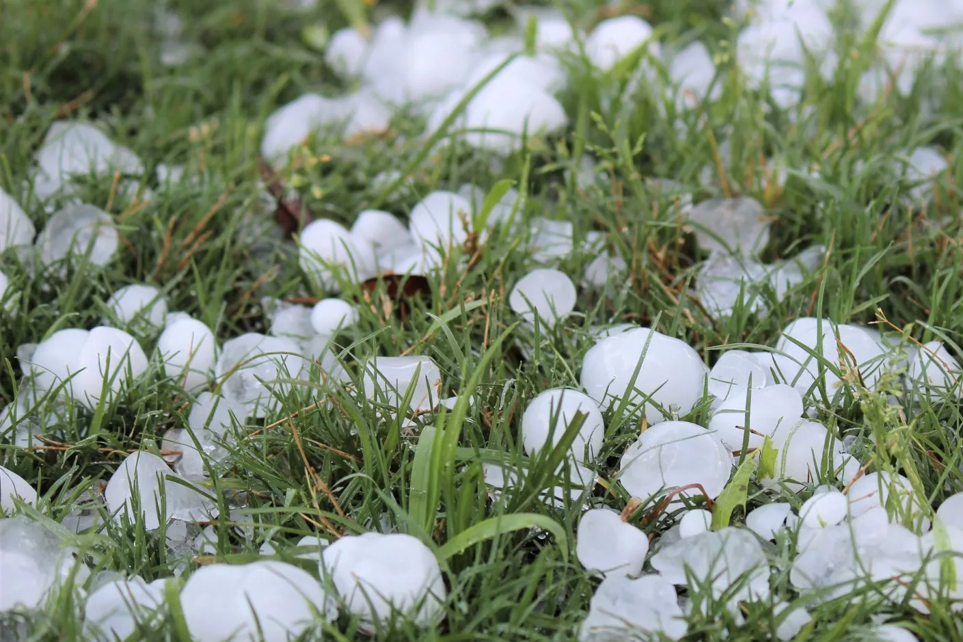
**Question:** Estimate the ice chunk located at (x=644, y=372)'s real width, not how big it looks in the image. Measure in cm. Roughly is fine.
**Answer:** 3 centimetres.

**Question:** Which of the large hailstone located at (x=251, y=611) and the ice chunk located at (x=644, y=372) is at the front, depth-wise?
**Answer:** The large hailstone.

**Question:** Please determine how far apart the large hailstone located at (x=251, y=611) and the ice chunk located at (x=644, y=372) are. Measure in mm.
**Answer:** 103 millimetres.

